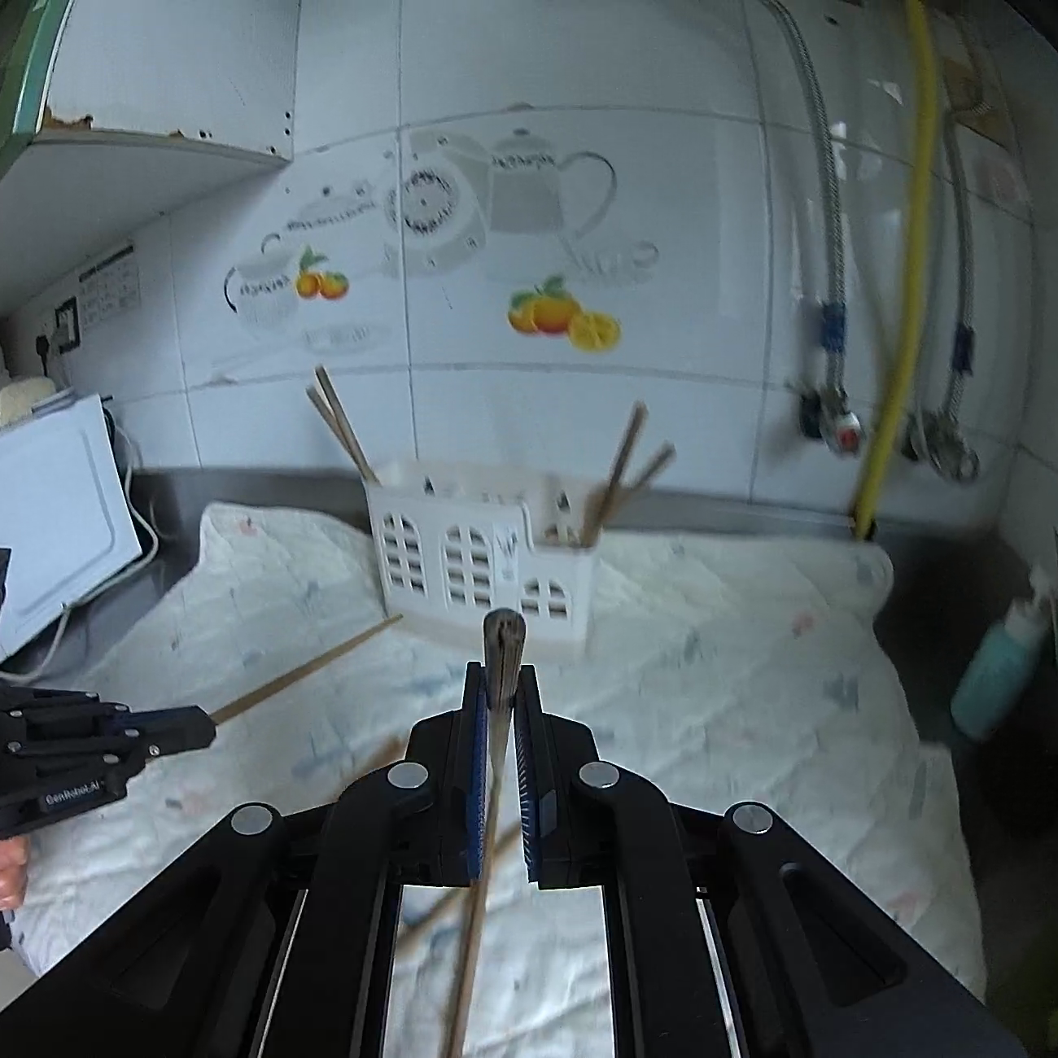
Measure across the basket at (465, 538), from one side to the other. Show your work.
Physical size ≈ 15.7 cm
Edge pixels: (473, 648), (484, 465)
Size in pixels = √((484 - 473)² + (648 - 465)²) = 183 px
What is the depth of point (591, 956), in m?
0.195
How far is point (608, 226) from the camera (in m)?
0.349
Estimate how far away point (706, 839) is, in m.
0.065
